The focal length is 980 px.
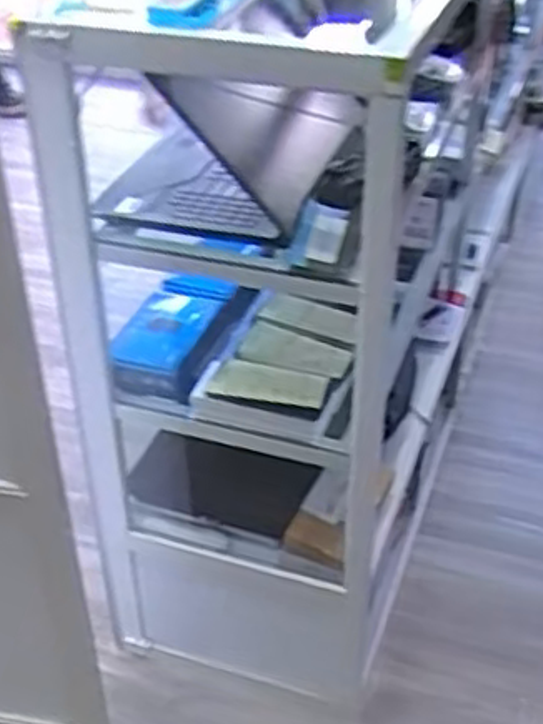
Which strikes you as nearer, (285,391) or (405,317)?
(285,391)

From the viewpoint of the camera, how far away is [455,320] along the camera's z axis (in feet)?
6.228

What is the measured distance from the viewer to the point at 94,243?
1164 millimetres

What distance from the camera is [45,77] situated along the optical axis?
3.350 ft

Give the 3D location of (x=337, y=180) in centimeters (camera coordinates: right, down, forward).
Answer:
(7.9, -21.9, 118.7)

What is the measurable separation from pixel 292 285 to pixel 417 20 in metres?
1.349

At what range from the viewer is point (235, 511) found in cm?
138.1

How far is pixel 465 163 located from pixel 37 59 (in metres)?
0.957

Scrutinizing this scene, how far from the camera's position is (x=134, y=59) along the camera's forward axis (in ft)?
3.321

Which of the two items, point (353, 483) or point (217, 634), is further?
point (217, 634)

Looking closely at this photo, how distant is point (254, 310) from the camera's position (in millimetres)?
1411

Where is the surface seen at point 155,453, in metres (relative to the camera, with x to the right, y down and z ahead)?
(-0.163, 0.129, 1.364)

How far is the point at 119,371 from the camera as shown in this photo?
128.6cm

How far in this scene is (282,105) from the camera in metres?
1.186

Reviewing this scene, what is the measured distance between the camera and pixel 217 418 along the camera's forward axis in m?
1.268

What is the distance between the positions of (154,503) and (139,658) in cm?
32.7

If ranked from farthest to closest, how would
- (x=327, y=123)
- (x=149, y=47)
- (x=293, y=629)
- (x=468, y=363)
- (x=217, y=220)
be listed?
(x=468, y=363) > (x=293, y=629) > (x=327, y=123) > (x=217, y=220) > (x=149, y=47)

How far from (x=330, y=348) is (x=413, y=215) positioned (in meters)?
0.356

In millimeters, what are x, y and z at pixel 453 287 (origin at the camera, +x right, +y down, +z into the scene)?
(388, -159, 2099)

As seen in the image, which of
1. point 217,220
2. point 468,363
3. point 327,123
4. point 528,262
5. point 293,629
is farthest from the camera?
point 528,262

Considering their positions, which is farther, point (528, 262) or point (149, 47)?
point (528, 262)

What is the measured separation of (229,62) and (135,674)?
40.46 inches

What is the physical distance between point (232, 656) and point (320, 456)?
47.8 centimetres
